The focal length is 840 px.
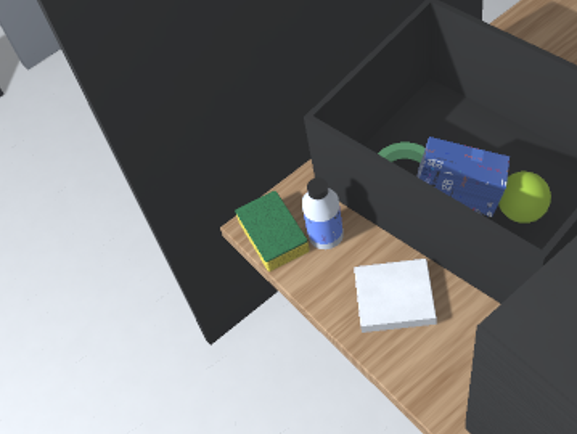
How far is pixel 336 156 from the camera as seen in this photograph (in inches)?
48.62

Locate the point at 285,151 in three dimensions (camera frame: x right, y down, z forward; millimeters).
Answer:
(-7, -151, 1974)

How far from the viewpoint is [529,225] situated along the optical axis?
1.26m

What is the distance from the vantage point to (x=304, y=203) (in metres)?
1.23

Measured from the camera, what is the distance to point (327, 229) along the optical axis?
1.24 meters

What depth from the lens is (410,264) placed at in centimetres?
122.9

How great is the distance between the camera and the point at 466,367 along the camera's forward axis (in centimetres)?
114.8

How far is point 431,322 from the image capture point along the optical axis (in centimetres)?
118.5

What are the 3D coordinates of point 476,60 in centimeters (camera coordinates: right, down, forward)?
(29.7, -24.6, 133.7)

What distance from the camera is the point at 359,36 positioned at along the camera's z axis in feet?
6.22
